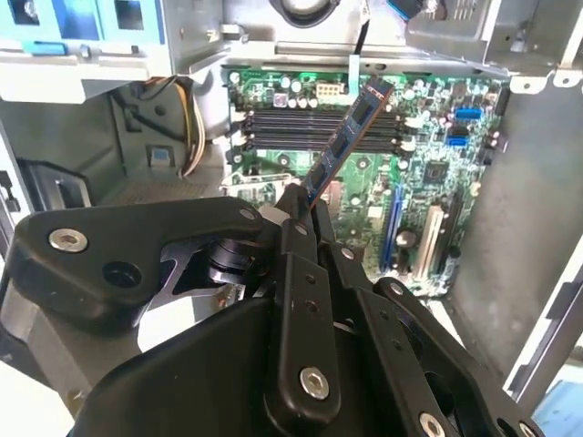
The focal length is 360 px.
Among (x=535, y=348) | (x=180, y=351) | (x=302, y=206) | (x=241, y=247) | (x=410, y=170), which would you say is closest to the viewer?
(x=180, y=351)

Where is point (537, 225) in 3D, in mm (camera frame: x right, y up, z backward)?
(193, -6, -278)

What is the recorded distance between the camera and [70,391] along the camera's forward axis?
2.41 inches

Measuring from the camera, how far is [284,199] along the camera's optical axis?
14.9 cm

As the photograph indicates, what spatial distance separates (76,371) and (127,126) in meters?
0.320

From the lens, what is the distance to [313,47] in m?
0.307

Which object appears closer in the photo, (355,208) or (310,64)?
(310,64)

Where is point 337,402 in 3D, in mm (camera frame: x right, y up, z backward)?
(8, -32, -62)

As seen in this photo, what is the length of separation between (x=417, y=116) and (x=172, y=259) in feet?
0.954

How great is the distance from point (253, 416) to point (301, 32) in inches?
12.11

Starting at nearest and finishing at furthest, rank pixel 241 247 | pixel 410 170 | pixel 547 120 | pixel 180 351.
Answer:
pixel 180 351, pixel 241 247, pixel 547 120, pixel 410 170

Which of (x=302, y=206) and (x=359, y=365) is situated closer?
(x=359, y=365)

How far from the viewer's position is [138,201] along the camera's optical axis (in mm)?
286

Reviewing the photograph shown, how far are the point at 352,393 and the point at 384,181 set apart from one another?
300 millimetres

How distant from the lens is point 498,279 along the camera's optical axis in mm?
328

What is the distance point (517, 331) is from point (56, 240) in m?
0.342

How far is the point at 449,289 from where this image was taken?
0.416m

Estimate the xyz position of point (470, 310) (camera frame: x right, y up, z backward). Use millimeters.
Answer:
(189, -98, -376)

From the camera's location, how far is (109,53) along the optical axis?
0.538ft

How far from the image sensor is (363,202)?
364mm

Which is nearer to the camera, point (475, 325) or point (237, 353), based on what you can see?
point (237, 353)

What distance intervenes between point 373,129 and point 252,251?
24.6cm

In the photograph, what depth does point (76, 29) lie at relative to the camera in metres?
0.155
